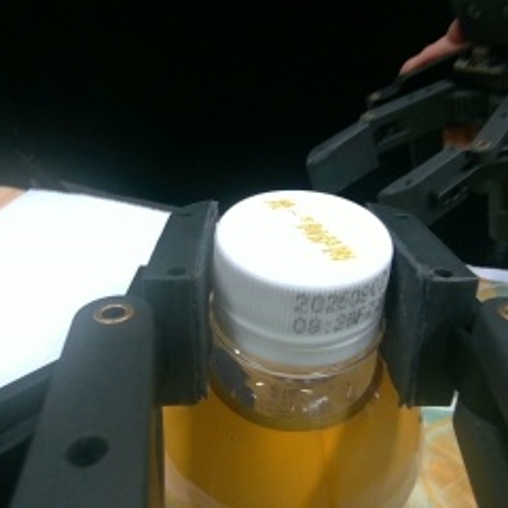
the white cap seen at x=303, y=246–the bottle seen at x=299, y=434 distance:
0.036 metres
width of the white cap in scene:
0.031 metres
